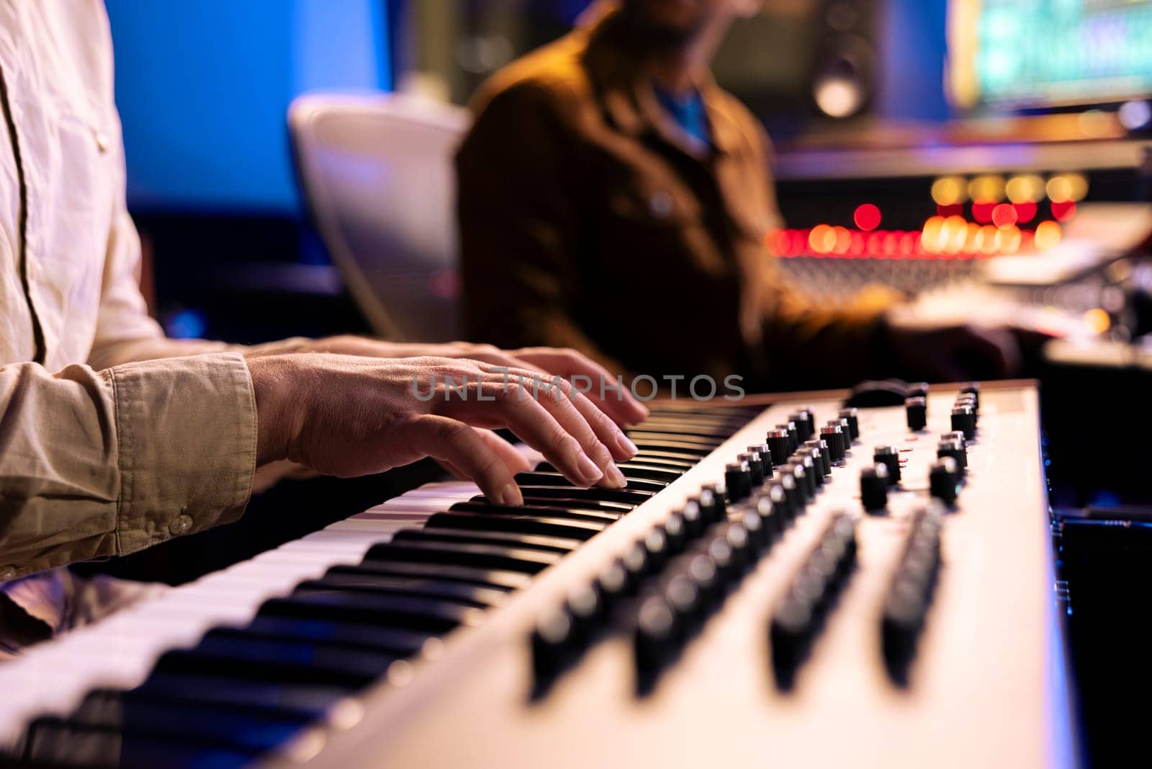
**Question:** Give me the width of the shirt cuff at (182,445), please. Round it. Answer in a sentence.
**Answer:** The breadth of the shirt cuff at (182,445) is about 10 centimetres.

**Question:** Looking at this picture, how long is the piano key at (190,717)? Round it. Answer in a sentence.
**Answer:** The longest side of the piano key at (190,717) is approximately 9 centimetres.

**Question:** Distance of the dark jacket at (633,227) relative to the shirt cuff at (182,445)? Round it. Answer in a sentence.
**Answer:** The Euclidean distance from the shirt cuff at (182,445) to the dark jacket at (633,227) measures 98 centimetres.

